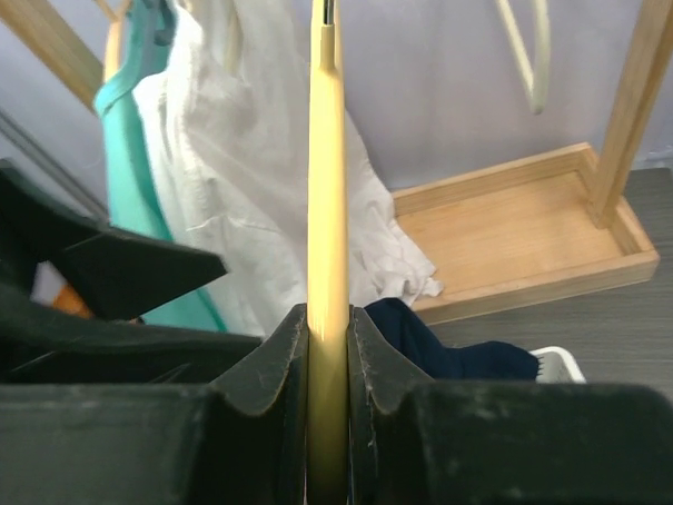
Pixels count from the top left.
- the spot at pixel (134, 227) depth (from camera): 30.9 cm
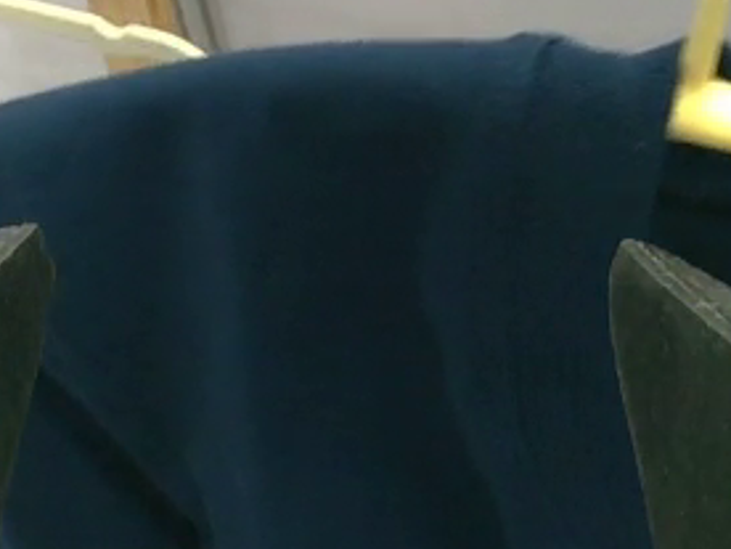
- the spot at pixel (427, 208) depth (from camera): 18.4 cm
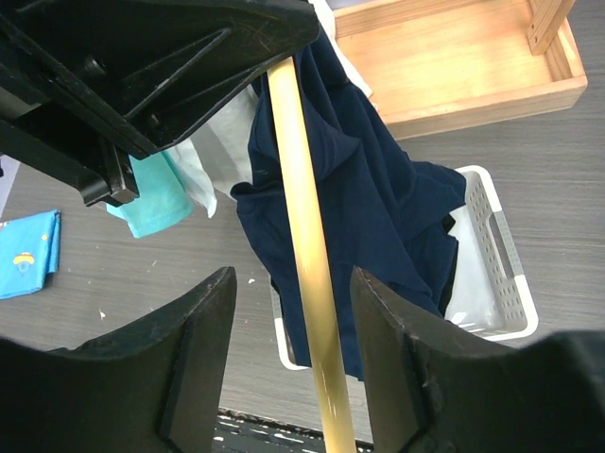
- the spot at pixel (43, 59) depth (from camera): 9.4 cm
